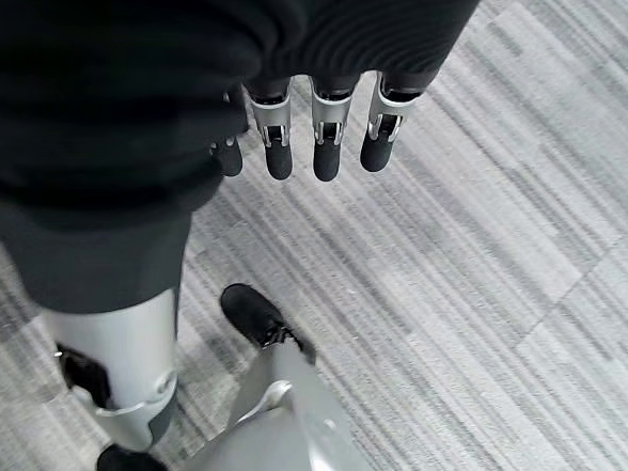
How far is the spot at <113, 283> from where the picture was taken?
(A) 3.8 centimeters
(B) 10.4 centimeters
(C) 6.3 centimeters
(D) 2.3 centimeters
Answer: C
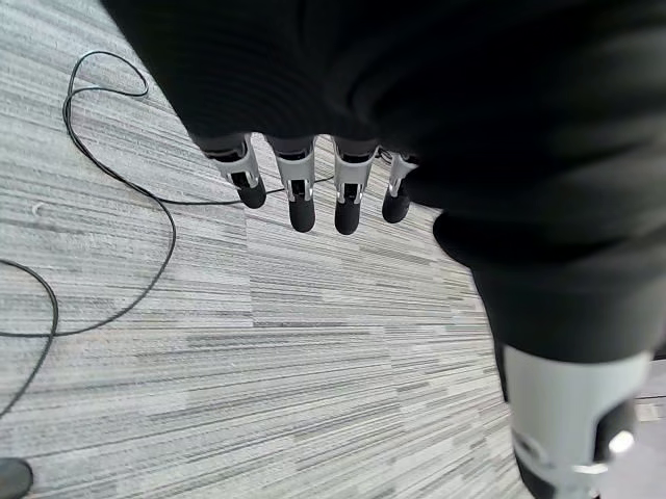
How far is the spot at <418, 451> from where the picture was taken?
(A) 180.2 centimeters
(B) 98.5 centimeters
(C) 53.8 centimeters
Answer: B
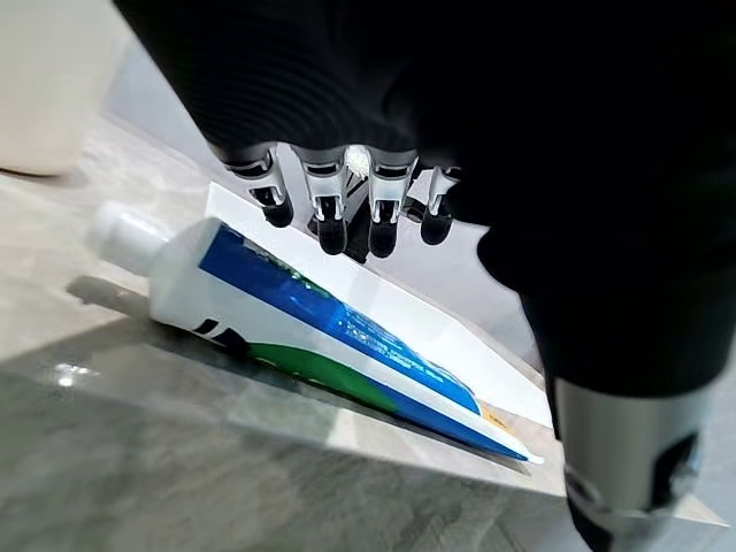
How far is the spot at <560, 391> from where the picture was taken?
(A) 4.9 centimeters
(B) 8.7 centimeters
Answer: B
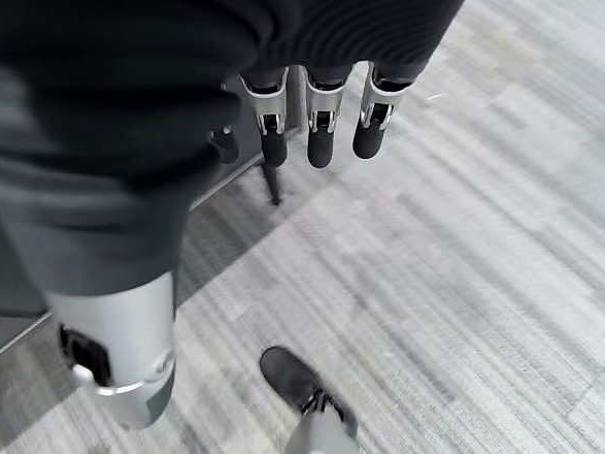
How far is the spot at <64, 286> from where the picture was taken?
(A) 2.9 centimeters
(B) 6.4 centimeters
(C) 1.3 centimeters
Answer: B
